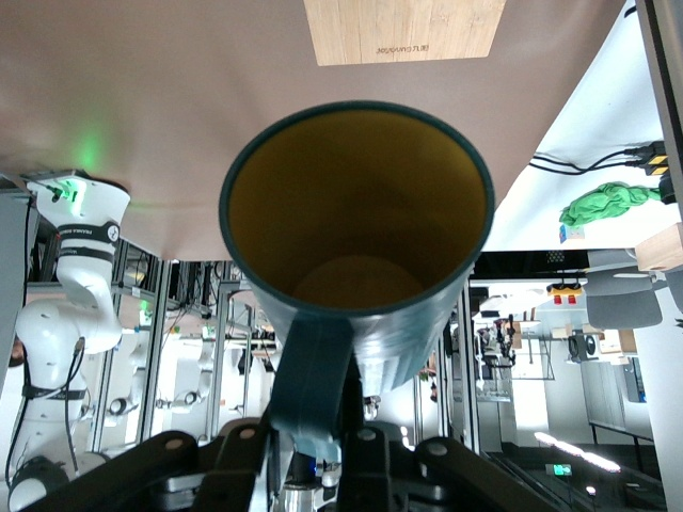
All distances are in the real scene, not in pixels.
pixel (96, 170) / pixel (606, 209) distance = 125.7 cm
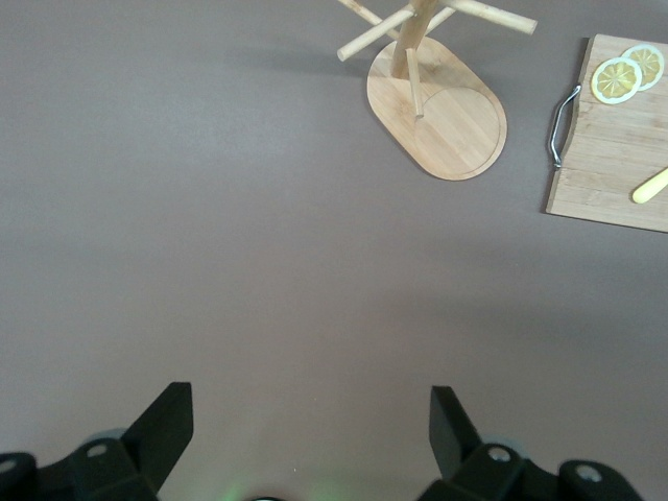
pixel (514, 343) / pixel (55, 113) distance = 77.2 cm
